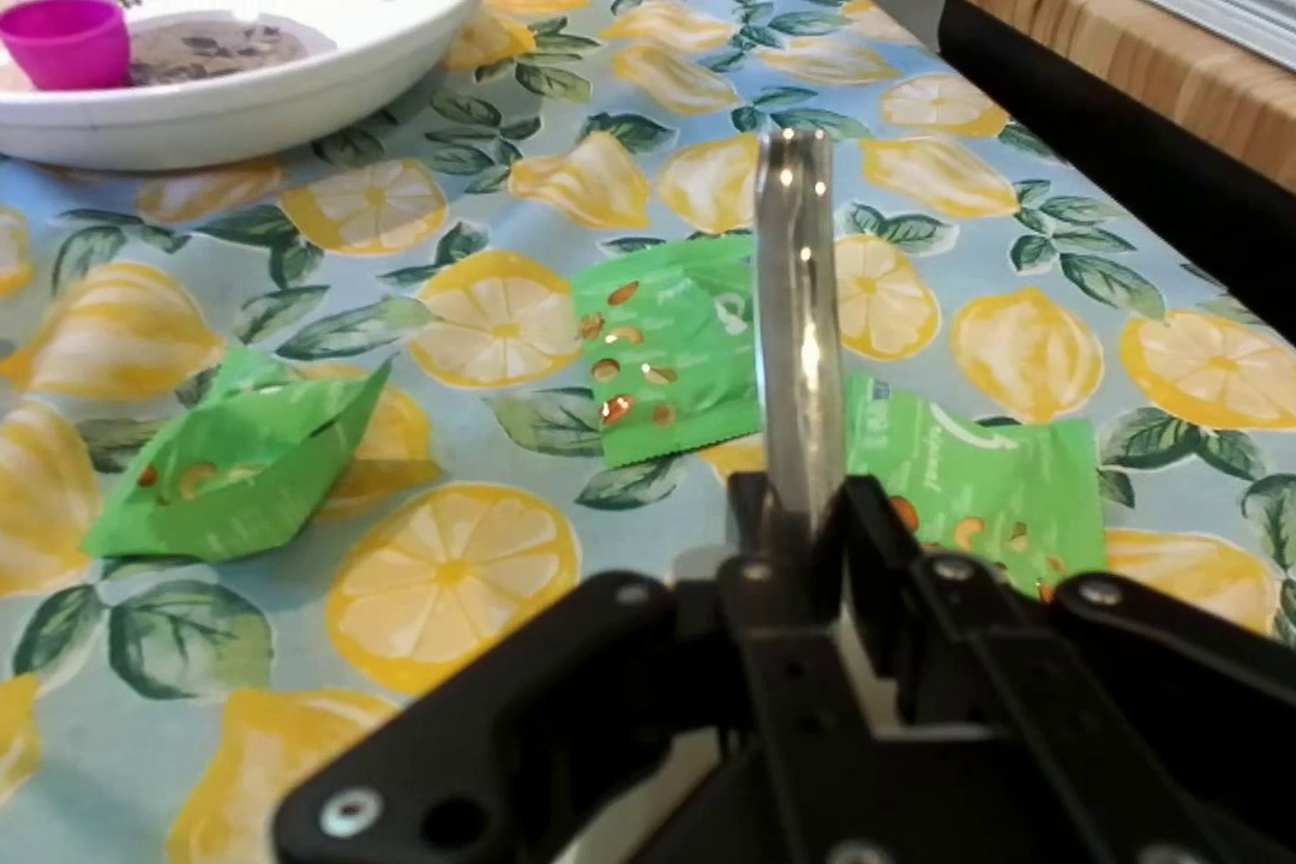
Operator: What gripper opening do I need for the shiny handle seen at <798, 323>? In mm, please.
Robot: Somewhere near 16 mm.
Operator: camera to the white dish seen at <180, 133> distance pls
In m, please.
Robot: Roughly 0.369 m from the viewpoint.
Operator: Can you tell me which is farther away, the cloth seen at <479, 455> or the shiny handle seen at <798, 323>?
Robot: Farther: the cloth
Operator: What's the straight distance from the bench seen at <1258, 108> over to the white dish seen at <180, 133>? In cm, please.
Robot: Around 48.2 cm.
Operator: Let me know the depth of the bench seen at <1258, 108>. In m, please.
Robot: The bench seen at <1258, 108> sits about 0.409 m away.
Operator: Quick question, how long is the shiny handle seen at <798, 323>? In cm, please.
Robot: About 7.7 cm.
